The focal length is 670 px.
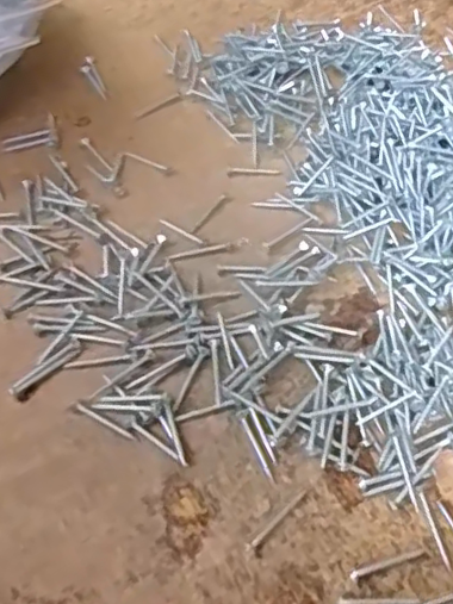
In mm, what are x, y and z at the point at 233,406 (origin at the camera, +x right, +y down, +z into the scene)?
(5, 47, 337)

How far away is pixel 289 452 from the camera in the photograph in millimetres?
328

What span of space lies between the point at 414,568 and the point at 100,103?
1.073ft

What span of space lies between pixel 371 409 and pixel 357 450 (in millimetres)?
19

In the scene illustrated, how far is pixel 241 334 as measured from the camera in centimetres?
35.8

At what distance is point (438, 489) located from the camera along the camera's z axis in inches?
12.39

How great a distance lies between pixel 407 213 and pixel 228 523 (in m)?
0.183

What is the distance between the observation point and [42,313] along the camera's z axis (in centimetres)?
36.6

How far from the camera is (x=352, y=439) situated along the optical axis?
32.6cm

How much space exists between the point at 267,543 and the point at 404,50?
311 mm

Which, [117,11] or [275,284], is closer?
[275,284]

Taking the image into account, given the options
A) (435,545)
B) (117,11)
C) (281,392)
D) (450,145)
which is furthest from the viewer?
(117,11)

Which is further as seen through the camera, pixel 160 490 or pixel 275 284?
pixel 275 284

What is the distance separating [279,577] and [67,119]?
11.62 inches

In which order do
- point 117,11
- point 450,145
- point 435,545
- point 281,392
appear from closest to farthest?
point 435,545 → point 281,392 → point 450,145 → point 117,11

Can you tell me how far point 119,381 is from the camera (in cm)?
34.7

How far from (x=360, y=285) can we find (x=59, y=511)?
0.174m

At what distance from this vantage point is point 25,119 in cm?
44.3

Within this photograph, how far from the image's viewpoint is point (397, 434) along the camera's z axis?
31.9 cm

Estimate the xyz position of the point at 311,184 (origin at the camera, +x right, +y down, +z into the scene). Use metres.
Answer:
(0.050, -0.069, 0.390)

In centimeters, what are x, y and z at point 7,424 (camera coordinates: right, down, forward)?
(-9.5, 5.1, 34.3)

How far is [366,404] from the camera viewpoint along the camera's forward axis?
0.326 m
